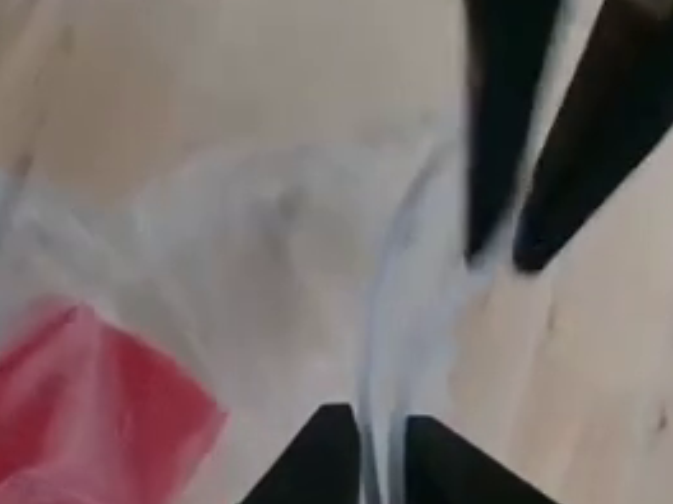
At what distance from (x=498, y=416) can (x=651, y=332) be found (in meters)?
0.07

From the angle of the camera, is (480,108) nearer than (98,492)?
Yes

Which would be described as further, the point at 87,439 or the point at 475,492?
the point at 87,439

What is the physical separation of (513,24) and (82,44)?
126 millimetres

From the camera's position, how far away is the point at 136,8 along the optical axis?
0.22m

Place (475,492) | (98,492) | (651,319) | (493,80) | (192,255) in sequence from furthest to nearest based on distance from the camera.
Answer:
(651,319) > (192,255) > (98,492) > (493,80) > (475,492)

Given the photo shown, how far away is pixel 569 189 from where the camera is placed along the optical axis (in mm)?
144

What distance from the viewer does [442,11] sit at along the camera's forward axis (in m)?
0.27

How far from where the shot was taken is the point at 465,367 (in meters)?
0.25

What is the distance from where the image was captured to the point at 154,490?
19.3 cm

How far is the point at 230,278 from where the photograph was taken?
22.1 centimetres

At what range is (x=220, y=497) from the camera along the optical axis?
0.21m

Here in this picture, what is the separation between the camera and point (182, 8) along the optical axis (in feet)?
0.75

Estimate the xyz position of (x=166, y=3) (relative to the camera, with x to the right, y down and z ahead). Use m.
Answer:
(-0.046, -0.067, 0.226)

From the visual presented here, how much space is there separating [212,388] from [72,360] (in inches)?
1.55

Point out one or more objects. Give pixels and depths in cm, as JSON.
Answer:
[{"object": "red roll", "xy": [47, 454], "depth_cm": 18.3}]

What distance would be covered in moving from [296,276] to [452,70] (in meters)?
0.09

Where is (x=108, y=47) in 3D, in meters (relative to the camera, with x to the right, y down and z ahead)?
(-0.060, -0.053, 0.217)
